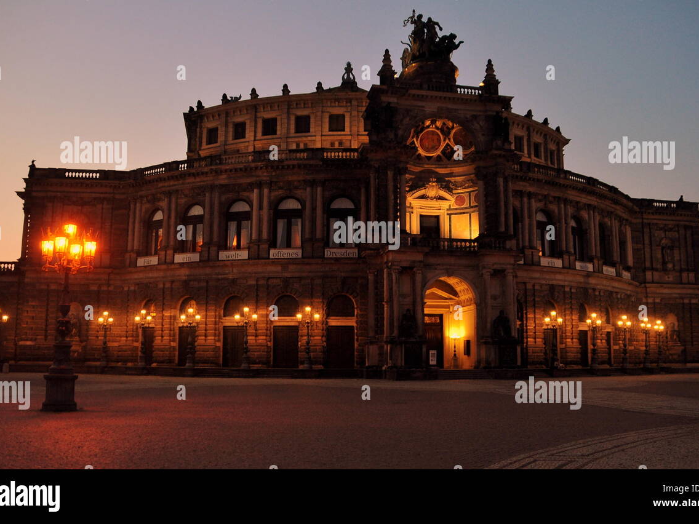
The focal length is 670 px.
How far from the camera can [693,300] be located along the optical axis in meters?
61.5

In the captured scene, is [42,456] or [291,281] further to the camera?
[291,281]

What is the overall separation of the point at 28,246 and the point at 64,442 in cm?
4645

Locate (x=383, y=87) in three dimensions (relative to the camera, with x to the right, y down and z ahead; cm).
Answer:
(223, -1159, 4421)

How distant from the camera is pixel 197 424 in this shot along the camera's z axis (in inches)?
650

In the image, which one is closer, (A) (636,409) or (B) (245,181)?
(A) (636,409)

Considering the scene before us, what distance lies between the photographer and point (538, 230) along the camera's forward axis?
174ft

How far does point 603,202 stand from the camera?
5683 cm

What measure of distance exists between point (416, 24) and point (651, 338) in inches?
1368

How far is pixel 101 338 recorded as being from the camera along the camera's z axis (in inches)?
2088

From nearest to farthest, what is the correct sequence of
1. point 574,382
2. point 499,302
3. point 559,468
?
point 559,468 → point 574,382 → point 499,302

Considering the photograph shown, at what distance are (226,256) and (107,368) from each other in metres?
11.7

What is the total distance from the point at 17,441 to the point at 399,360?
29.3m

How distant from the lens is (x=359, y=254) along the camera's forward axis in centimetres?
4865

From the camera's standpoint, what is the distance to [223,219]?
5174cm

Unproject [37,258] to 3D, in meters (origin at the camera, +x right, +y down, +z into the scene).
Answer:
(-25.13, -0.32, 54.33)

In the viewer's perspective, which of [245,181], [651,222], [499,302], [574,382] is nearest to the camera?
[574,382]

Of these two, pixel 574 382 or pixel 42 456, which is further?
pixel 574 382

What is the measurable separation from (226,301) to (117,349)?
10.1 metres

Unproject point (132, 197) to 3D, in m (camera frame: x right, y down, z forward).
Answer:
(-17.67, -5.24, 54.79)

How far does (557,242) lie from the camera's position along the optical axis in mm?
53271

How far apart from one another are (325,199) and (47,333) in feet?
79.8

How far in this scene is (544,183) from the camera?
52.5 m
